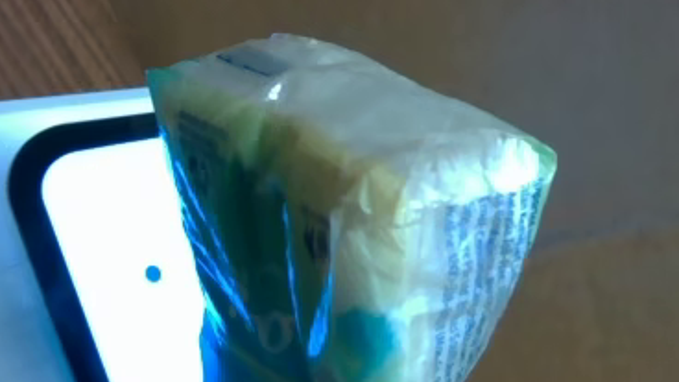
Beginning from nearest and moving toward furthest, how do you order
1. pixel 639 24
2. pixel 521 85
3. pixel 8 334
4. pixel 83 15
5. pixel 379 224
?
pixel 379 224
pixel 8 334
pixel 639 24
pixel 521 85
pixel 83 15

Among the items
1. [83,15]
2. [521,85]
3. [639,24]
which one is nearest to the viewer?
[639,24]

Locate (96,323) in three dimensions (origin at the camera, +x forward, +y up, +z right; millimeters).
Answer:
(130, -28, -51)

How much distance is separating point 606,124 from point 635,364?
0.090 meters

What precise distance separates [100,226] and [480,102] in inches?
5.29

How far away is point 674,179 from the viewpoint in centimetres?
18.8

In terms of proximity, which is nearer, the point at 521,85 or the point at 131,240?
the point at 131,240

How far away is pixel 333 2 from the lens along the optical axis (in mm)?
232

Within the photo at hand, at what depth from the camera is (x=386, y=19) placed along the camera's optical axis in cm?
22.3

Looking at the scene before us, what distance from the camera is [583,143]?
19.9 centimetres

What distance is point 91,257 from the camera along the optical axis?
13.3 cm

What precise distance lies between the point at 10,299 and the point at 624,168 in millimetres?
179

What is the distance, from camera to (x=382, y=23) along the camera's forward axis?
225 millimetres

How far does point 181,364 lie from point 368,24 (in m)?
0.143

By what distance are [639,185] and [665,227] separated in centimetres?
1.7

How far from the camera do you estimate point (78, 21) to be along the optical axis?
0.790ft

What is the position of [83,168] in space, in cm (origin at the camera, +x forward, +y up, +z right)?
(13.7, 0.5, -5.5)

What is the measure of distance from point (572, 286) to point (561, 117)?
0.205 ft

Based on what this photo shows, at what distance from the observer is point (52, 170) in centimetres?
13.3

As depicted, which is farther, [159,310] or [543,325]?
[543,325]

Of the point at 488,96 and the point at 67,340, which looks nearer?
the point at 67,340

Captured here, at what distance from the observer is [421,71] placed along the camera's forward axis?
8.72 inches

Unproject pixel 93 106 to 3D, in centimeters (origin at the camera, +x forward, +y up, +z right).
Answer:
(14.2, 1.9, -5.5)
